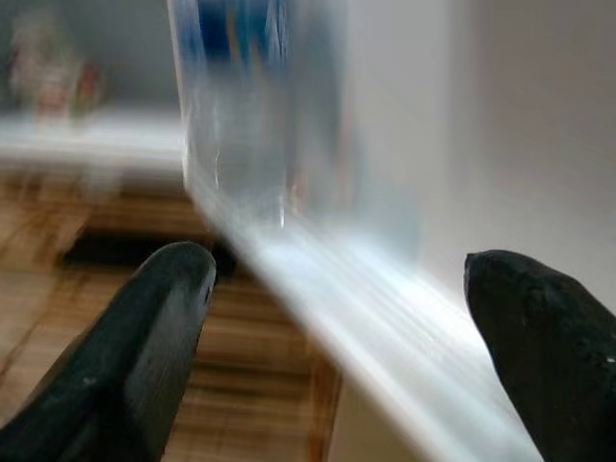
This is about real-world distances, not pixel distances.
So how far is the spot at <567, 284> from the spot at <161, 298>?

7.5 cm.

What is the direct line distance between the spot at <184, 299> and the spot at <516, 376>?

7.0 cm.

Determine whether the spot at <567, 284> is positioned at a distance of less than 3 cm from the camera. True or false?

False.

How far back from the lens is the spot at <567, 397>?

6.5 cm.

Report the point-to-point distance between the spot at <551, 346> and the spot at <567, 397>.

0.8 cm.

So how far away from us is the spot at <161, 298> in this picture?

7.0 cm.

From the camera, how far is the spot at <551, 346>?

6.8 cm.

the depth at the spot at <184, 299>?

7.9 cm.

